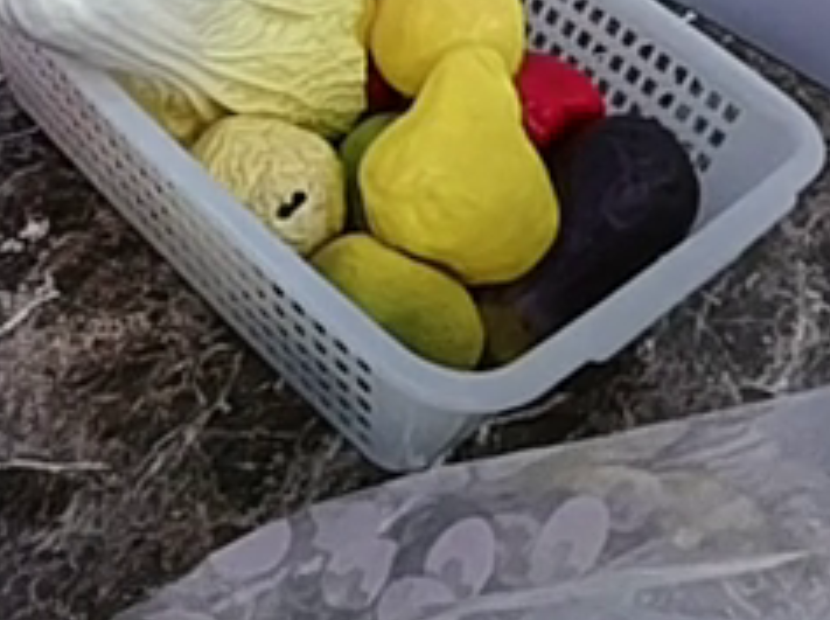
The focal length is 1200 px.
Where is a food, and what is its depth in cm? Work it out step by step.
Location: (453, 183)
Endpoints: (400, 116), (551, 236)
Size in pixels = sqrt((551 - 400)**2 + (236 - 116)**2) = 193 px
True size ~ 7.1 cm
Depth = focal length * true size / size in pixels = 1200 * 7.1 / 193 = 44.1 cm
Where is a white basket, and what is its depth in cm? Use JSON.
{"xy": [400, 408], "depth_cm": 39.0}
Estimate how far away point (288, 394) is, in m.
0.463
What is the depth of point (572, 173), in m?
0.504
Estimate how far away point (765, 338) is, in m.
0.577
